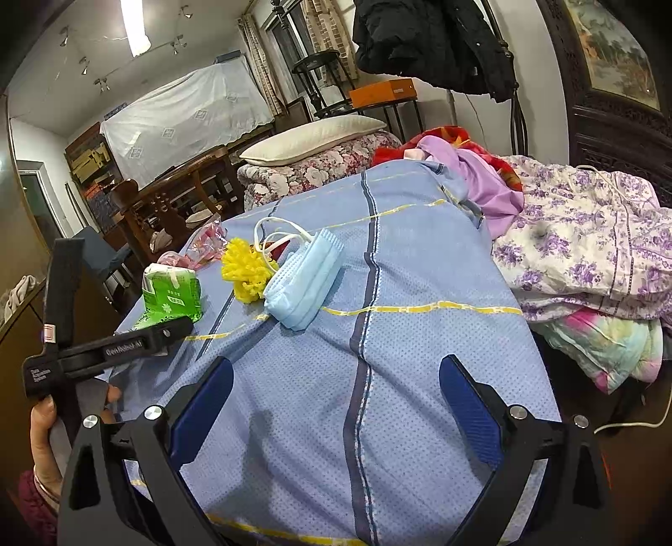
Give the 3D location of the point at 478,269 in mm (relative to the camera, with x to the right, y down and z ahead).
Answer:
(99, -12, 163)

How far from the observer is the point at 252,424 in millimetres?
123

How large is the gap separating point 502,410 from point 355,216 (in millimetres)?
262

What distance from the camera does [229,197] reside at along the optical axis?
2351 mm

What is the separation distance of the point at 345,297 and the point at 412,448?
0.11 metres

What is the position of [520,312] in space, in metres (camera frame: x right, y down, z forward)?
(0.110, 0.016, 0.127)

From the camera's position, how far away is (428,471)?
82mm

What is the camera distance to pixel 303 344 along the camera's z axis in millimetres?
163

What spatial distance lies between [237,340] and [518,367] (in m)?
0.18

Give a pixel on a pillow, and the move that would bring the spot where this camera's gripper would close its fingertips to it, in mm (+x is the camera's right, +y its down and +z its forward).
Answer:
[311, 134], offset (-122, -728, 902)

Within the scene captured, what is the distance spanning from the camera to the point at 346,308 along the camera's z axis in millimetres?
175

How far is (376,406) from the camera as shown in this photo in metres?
0.12

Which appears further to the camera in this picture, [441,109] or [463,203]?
[441,109]

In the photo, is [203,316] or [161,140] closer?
[203,316]

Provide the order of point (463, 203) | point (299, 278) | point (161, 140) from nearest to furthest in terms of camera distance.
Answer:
1. point (299, 278)
2. point (463, 203)
3. point (161, 140)

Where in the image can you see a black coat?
(428,38)

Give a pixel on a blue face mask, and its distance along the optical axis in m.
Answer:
[303,281], 0.173 m

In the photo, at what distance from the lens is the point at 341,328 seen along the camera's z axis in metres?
0.16

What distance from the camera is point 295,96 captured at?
7.479 feet

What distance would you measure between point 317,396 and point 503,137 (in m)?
1.42
